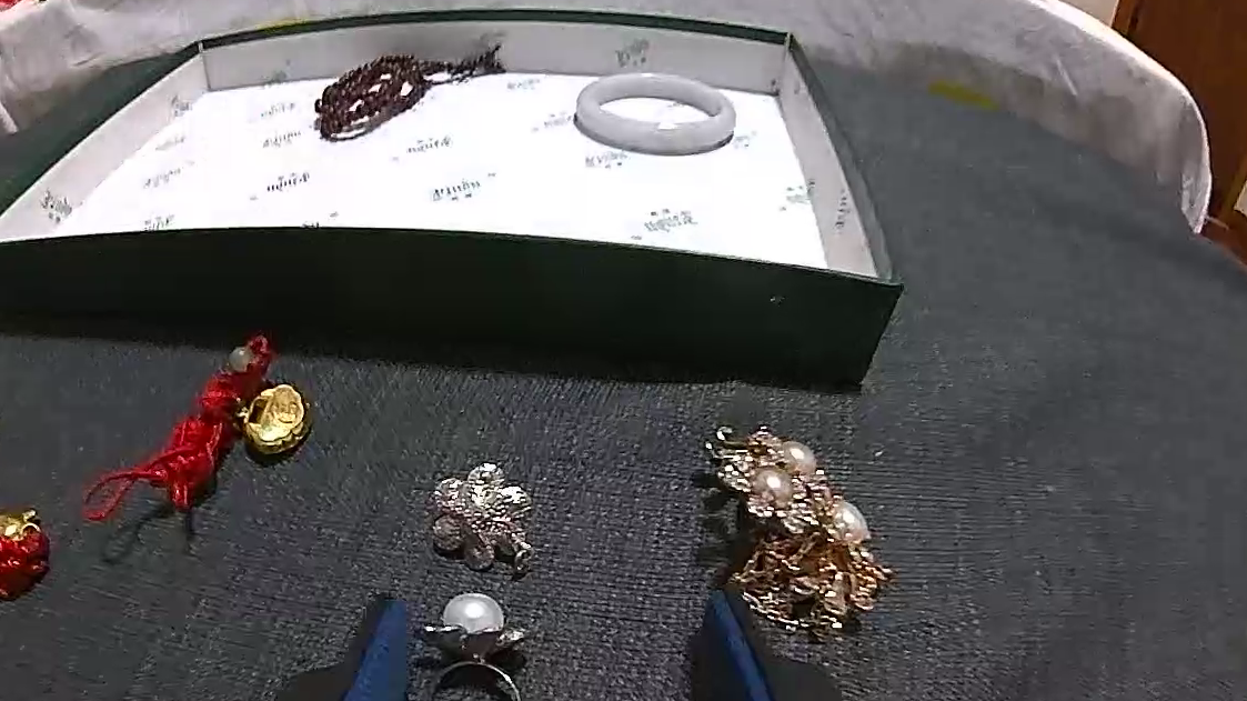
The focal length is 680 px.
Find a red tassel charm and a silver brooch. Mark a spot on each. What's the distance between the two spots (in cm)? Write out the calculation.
Red tassel charm: at (8, 544), depth: about 12.4 cm
Silver brooch: at (478, 514), depth: about 13.4 cm
Difference in the image plane: about 11.7 cm
Depth difference = 13.4 - 12.4 = 1.0 cm
Straight-line distance = sqrt(difference in the image plane^2 + depth difference^2) = sqrt(11.7^2 + 1.0^2) = 11.7 cm
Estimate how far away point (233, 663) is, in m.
0.12
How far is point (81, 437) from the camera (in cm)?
15.9
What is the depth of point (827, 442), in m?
0.15
